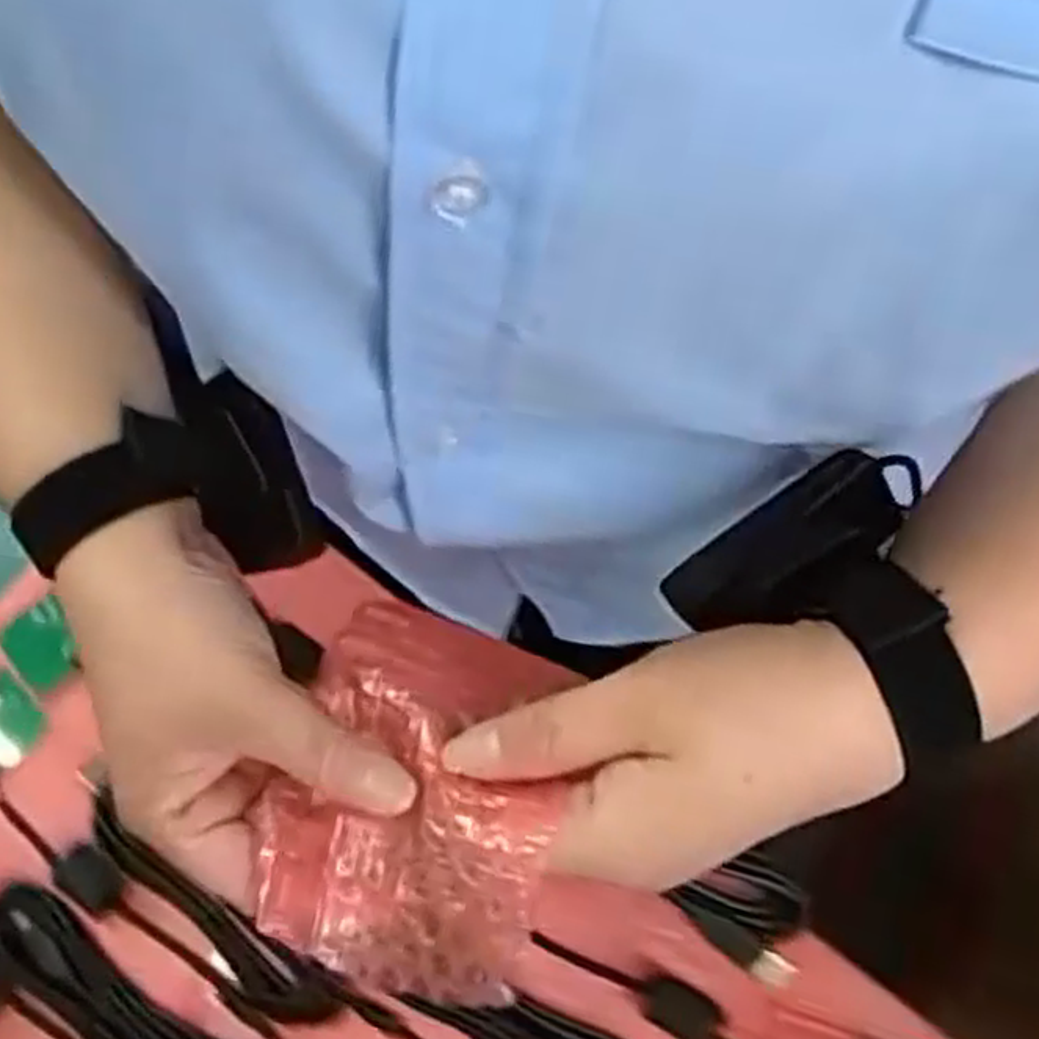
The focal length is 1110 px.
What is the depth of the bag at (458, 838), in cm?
32.5
